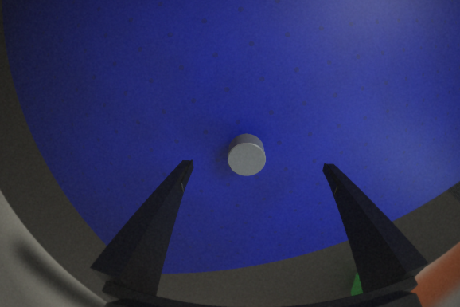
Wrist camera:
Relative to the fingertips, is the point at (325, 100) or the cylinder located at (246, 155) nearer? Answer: The cylinder located at (246, 155).
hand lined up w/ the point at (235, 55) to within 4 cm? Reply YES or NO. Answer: NO.
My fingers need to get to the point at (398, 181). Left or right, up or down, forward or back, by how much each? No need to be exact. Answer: 19 cm right / 6 cm down / 4 cm forward.
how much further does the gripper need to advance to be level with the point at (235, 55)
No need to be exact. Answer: Roughly 3 cm.
